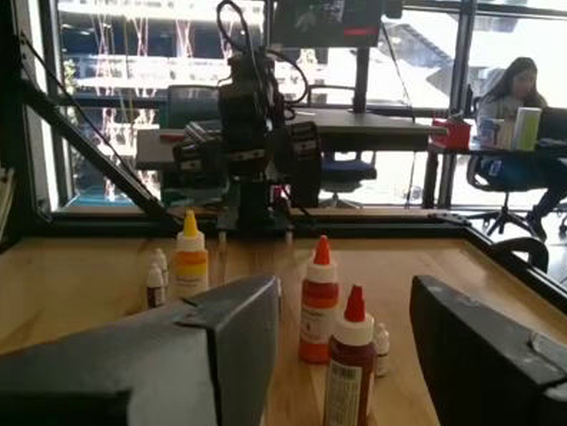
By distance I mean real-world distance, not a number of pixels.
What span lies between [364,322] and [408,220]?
56.2 cm

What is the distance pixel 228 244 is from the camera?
29.27 inches

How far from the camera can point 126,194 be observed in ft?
2.39

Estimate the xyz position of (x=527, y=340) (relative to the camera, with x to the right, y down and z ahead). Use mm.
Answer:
(38, 20, 69)

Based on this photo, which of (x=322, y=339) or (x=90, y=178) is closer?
(x=322, y=339)

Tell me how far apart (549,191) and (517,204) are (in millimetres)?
479

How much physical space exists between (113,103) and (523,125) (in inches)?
110.98

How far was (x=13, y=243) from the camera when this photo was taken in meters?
0.72

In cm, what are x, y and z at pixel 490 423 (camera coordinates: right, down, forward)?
(3.2, 3.2, 6.9)

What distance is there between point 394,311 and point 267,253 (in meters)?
0.24

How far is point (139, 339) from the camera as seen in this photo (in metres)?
0.06

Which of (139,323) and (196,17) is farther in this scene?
(196,17)

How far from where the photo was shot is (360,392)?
323mm

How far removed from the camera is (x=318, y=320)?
422 mm

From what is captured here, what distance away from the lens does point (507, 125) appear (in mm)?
2401

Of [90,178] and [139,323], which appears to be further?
[90,178]

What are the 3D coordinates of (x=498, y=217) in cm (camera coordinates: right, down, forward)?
(160.0, 3.2, 335.5)

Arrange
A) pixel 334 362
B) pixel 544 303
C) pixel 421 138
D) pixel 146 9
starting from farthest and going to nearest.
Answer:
1. pixel 146 9
2. pixel 421 138
3. pixel 544 303
4. pixel 334 362

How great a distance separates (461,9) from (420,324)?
3.86m

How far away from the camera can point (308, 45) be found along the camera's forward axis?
1.38 m

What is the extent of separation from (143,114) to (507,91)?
2.57 metres

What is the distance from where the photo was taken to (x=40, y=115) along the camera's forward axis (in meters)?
0.70

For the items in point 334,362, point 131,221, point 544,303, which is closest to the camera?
point 334,362
